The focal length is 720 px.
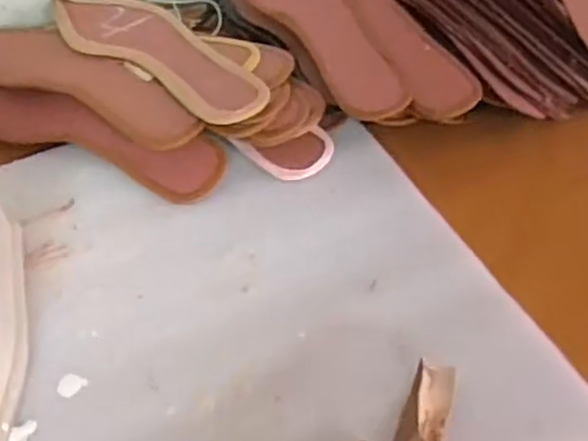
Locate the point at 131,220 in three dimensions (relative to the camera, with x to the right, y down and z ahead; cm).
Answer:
(-11.0, 0.0, 49.6)

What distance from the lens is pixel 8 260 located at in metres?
0.46

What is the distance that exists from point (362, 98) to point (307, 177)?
7.2 centimetres

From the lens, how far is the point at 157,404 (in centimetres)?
40.2

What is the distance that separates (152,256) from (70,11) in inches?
10.27

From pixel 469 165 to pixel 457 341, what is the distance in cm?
16.4

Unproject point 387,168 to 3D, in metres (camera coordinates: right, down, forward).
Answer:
(0.065, -0.037, 0.501)

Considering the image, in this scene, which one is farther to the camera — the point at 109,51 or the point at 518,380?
the point at 109,51

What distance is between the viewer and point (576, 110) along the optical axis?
21.22 inches

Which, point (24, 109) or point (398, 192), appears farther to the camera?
point (24, 109)

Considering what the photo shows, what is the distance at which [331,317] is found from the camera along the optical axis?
424 millimetres

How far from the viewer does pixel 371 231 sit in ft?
1.51

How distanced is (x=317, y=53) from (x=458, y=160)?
13.3 cm

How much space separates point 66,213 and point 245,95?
14.9 centimetres

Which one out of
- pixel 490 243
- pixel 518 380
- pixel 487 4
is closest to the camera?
pixel 518 380

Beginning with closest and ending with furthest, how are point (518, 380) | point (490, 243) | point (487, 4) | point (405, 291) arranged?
point (518, 380)
point (405, 291)
point (490, 243)
point (487, 4)

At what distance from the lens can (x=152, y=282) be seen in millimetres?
457

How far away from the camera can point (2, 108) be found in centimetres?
57.1

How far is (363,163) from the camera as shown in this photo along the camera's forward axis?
505mm

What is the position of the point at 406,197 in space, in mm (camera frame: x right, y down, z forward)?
(75, -15, 481)

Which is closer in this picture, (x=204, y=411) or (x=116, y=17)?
(x=204, y=411)

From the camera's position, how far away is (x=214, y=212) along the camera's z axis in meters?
0.49

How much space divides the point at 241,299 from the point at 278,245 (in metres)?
0.04
